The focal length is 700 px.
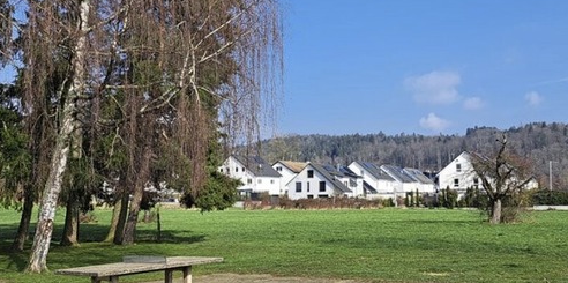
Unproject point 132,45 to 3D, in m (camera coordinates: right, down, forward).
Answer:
(-3.12, -1.97, 14.49)

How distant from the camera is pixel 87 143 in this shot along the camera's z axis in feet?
56.7

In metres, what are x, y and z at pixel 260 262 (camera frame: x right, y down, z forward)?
(-0.60, 3.09, 17.97)

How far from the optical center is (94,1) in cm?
1508

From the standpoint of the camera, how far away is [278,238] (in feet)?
94.4

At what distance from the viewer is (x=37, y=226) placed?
15.8 metres

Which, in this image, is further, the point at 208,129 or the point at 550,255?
the point at 550,255

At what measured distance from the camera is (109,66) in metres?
14.8

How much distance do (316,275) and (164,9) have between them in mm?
6378

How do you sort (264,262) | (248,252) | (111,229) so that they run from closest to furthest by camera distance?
(264,262) < (248,252) < (111,229)

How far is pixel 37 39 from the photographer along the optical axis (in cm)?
1433

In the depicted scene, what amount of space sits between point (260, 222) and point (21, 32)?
1243 inches

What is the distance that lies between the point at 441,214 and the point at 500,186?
20.7 metres

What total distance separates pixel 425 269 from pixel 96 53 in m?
8.41

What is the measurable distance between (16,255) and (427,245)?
13.0 metres

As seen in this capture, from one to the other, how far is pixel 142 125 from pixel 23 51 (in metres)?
2.89

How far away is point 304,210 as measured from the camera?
2915 inches

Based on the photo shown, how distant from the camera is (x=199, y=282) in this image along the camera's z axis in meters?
14.0

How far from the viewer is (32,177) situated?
17.7 metres

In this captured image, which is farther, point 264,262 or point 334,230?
point 334,230

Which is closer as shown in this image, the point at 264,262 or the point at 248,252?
the point at 264,262

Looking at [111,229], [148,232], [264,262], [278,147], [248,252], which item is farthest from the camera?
[148,232]

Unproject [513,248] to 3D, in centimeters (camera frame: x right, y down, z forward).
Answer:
(691, 324, 2119)
